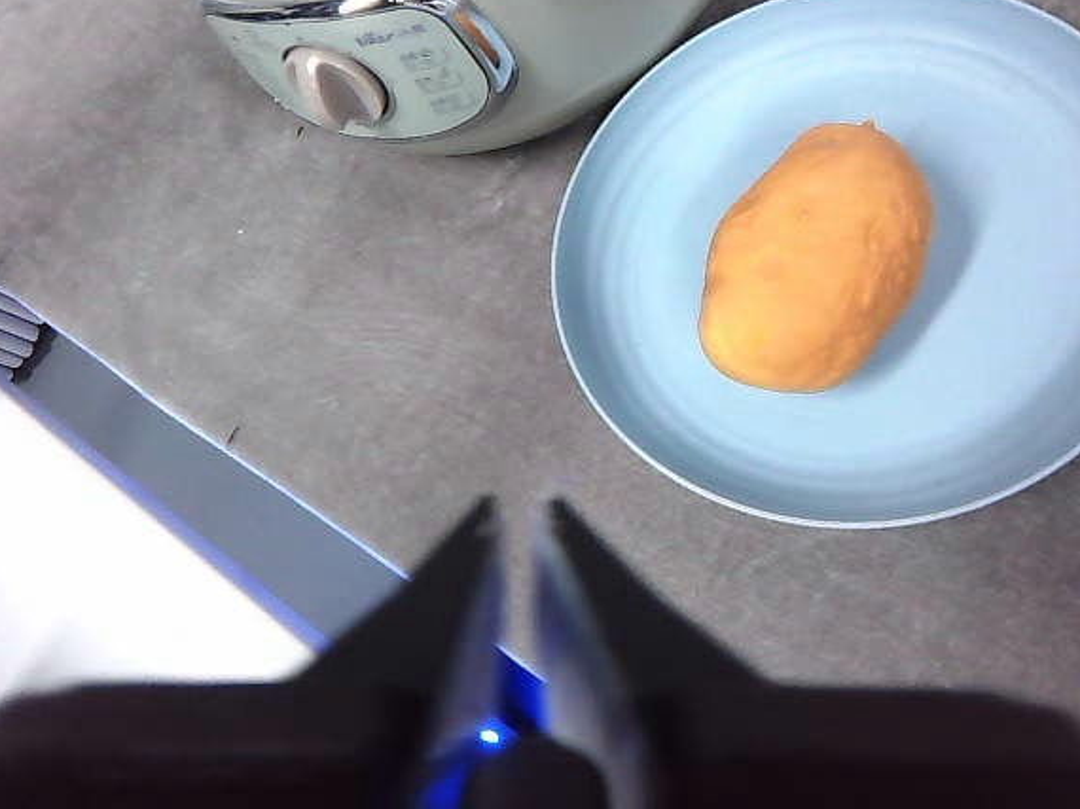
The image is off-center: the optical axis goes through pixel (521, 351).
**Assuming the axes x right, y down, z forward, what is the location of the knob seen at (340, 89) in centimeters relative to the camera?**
(-6.6, -9.6, 31.2)

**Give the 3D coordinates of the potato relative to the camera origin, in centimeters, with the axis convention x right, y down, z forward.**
(8.9, -3.0, 25.5)

